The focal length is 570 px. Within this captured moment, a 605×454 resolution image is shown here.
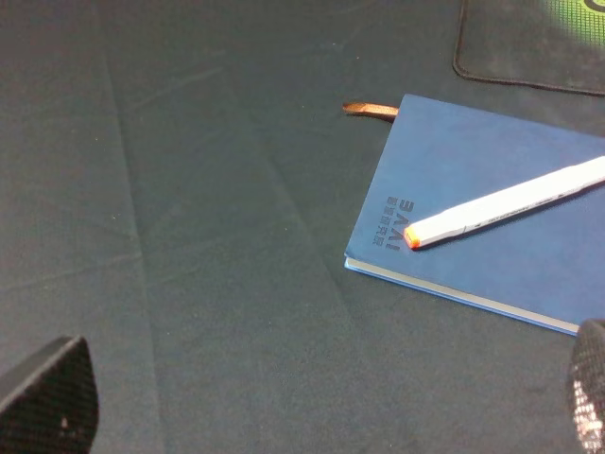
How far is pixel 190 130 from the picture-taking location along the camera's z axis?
464 millimetres

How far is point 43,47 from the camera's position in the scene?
527 millimetres

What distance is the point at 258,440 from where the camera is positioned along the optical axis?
0.333 m

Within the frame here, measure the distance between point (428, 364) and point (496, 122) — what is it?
0.194 metres

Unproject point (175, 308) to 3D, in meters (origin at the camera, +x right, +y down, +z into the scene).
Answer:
(-0.087, 0.052, 0.379)

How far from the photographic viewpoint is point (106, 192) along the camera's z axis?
43.3 centimetres

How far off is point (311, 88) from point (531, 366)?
0.404 metres

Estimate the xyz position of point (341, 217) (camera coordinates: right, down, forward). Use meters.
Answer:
(0.025, -0.009, 0.413)

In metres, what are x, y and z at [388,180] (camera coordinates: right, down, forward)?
(0.058, -0.035, 0.407)

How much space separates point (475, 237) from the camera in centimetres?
38.4

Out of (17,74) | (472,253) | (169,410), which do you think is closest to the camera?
(169,410)

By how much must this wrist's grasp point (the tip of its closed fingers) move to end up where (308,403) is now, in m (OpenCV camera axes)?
(-0.003, 0.073, 0.219)

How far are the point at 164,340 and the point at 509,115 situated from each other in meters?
0.312

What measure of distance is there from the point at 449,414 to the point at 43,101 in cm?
40.4

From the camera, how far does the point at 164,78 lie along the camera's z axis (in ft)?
1.636

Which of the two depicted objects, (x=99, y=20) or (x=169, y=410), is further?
(x=99, y=20)

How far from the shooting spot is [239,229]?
16.17 inches

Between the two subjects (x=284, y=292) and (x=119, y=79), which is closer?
(x=284, y=292)

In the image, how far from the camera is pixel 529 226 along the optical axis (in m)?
0.389

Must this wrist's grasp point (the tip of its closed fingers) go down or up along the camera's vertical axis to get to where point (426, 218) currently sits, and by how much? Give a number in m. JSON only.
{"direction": "up", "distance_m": 0.037}

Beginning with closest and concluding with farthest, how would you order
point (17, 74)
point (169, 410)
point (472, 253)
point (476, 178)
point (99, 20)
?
point (169, 410)
point (472, 253)
point (476, 178)
point (17, 74)
point (99, 20)

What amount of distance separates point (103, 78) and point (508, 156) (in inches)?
13.46

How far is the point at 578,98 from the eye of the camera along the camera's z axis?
1.530 feet

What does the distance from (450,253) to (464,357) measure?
0.067 metres

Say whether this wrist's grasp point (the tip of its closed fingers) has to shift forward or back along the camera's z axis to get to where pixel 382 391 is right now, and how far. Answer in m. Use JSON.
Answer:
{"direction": "forward", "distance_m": 0.222}

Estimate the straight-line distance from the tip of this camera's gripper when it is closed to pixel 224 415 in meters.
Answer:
0.238

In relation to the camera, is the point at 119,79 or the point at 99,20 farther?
the point at 99,20
